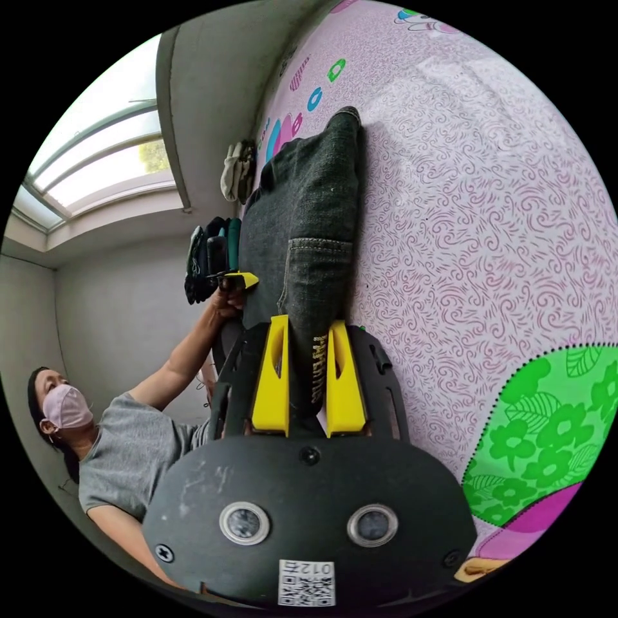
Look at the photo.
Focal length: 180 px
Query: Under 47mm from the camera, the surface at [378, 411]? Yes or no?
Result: no
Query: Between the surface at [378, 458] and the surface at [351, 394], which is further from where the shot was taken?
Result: surface at [351, 394]
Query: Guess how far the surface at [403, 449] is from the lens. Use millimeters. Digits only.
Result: 44
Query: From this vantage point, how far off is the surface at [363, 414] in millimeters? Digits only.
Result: 61
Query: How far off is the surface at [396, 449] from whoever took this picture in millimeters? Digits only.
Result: 44
